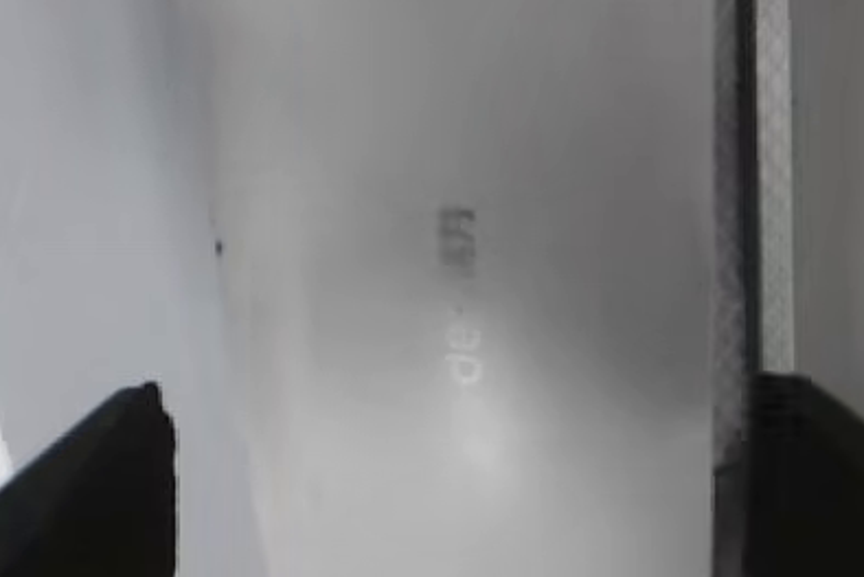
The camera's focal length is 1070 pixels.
Q: Relative to the gripper, where exactly is the eraser: left/right, above/below, ahead/behind in centimetres?
A: left by 0.0 centimeters, then up by 2.5 centimeters, then forward by 1.9 centimeters
